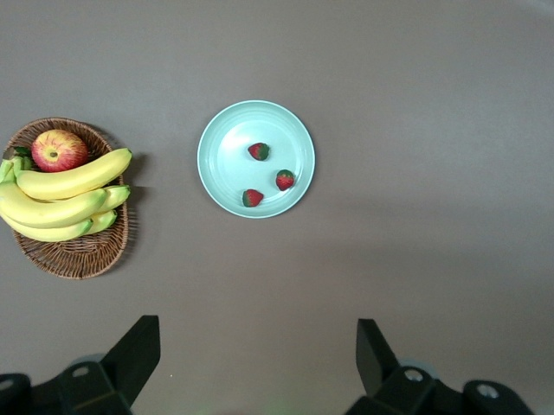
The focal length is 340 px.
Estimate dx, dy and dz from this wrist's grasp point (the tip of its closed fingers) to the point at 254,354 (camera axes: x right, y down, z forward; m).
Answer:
(-0.040, 0.220, 0.493)

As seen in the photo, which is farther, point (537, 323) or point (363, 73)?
point (537, 323)

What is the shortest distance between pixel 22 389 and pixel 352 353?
2.106 ft

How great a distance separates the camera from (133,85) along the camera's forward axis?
57.1 cm

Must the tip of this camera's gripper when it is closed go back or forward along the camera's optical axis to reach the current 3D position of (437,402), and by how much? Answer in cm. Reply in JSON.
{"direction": "back", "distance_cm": 6.6}

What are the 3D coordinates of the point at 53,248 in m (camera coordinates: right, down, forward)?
(-0.411, 0.068, 0.603)

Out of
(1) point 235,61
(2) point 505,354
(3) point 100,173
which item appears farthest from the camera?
(2) point 505,354

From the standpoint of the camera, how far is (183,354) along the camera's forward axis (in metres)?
0.657

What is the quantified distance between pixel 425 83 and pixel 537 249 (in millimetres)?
376

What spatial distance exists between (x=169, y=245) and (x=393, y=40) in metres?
0.532

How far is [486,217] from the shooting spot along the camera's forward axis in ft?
2.007

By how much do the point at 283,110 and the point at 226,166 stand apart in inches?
5.41

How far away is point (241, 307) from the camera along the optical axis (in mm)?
640

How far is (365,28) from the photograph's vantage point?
0.557m

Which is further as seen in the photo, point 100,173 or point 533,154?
point 533,154

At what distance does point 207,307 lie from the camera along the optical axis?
2.098 ft

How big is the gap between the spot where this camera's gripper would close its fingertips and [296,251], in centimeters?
45.8

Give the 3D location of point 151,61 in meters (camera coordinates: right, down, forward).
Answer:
(-0.217, -0.254, 0.565)

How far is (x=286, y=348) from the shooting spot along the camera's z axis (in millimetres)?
655

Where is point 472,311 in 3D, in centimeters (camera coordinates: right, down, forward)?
(37.1, 19.4, 64.2)

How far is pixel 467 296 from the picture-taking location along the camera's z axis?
63.7cm

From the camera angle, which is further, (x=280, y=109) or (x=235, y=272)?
(x=235, y=272)

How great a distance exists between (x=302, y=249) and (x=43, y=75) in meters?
0.540

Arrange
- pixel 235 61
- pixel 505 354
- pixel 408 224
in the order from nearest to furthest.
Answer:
pixel 235 61, pixel 408 224, pixel 505 354

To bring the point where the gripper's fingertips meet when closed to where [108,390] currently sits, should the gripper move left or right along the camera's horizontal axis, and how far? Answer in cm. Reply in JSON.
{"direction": "left", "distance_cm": 3.8}

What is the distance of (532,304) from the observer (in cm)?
64.0

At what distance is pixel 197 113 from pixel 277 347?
46.4 centimetres
